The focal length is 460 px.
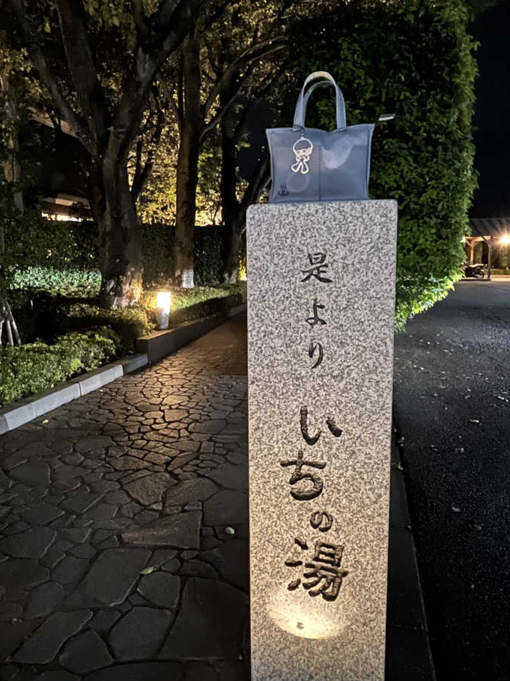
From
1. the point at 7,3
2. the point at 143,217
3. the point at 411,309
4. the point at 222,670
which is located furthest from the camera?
the point at 143,217

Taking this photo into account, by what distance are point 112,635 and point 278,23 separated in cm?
1540

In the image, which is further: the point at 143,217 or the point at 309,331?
the point at 143,217

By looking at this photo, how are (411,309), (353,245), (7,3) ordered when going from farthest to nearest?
(7,3) → (411,309) → (353,245)

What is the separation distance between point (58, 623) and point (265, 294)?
91.6 inches

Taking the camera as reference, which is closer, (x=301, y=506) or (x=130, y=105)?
(x=301, y=506)

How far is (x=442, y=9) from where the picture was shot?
4.45 metres

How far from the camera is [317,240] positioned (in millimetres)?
1932

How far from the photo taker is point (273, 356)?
6.64 feet

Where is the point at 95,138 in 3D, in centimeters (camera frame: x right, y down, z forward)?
(-330, -418, 933)

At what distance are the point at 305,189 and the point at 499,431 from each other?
503 cm

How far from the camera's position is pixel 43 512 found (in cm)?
391

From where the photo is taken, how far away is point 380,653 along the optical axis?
2146mm

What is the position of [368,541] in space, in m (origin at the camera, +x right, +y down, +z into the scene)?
(0.49, 0.88, 2.08)

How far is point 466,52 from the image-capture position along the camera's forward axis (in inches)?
175

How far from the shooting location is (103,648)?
257cm

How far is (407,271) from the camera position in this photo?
487 cm

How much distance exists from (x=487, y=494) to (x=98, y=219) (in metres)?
9.24

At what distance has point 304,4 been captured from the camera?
13149 mm

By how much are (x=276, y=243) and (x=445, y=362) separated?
8419 mm

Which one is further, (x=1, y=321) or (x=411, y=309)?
(x=1, y=321)

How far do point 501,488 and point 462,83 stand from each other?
12.7 feet

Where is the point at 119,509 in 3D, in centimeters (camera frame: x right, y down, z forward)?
(-116, 144, 397)
